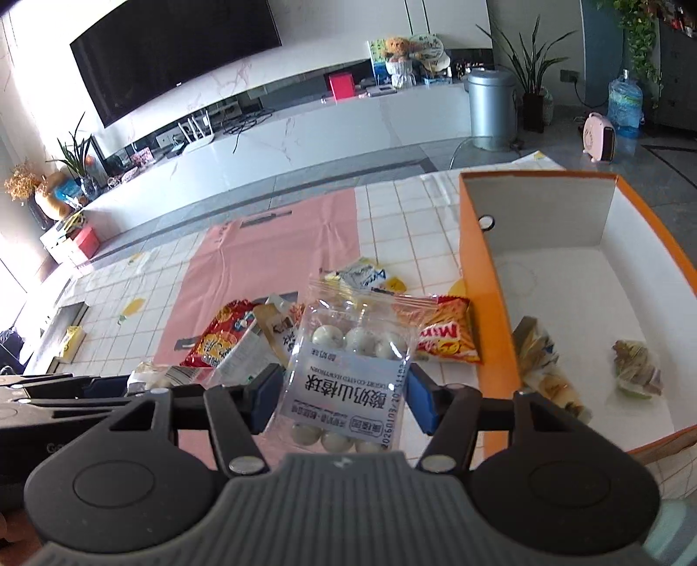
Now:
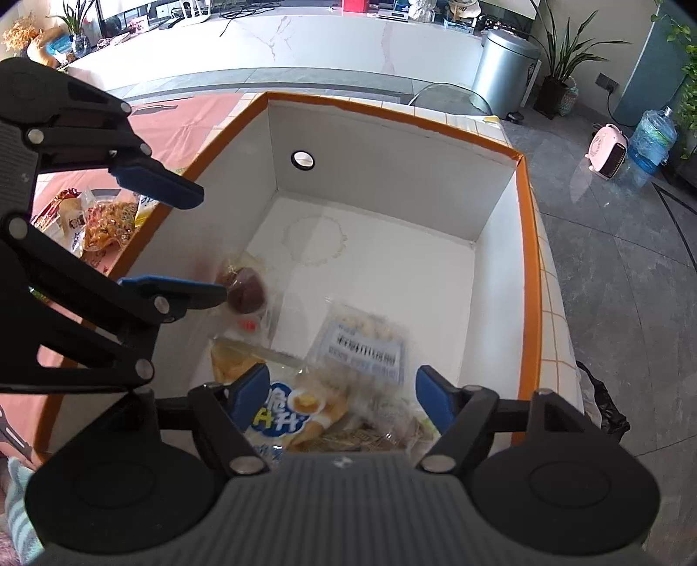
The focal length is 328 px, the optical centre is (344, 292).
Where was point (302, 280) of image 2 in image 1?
[528, 308]
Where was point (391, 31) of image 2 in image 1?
[387, 105]
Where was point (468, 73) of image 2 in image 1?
[464, 120]
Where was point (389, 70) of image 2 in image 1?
[397, 143]
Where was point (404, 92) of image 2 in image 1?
[420, 158]
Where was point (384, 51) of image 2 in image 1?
[387, 126]
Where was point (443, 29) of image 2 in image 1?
[427, 88]
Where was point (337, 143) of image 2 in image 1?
[513, 203]
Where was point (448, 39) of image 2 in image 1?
[436, 95]
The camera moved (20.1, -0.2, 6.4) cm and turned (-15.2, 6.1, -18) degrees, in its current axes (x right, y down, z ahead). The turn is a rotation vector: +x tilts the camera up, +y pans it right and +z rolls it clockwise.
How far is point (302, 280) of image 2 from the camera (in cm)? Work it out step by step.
In image 1: (528, 308)
Lens distortion: too large to triangulate
Depth by eye ≈ 27.3 cm
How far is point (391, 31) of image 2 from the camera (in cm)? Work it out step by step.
In image 1: (387, 105)
Lens distortion: too large to triangulate
Depth by eye ≈ 114.7 cm
